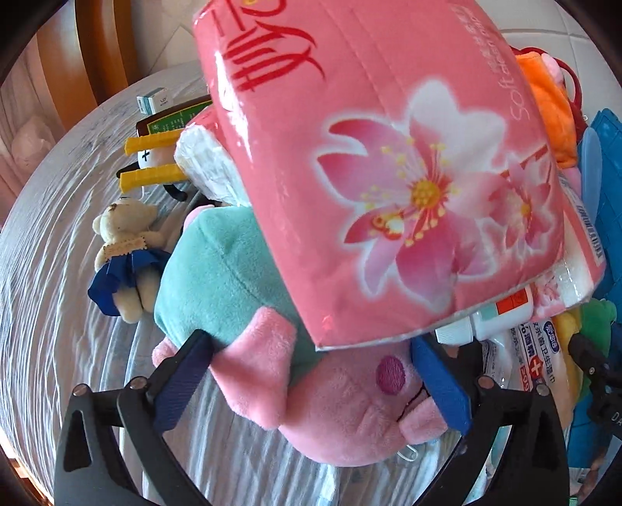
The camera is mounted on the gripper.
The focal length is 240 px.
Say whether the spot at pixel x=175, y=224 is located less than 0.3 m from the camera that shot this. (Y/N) Y.
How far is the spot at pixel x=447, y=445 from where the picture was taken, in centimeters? Approx. 12.5 cm.
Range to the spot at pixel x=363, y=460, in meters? Approx. 0.080 m.
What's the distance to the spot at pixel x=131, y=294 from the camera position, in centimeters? Approx. 12.9 cm.
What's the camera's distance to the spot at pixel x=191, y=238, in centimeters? Approx. 9.5 cm.
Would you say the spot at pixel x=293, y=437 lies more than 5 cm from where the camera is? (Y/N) Y.
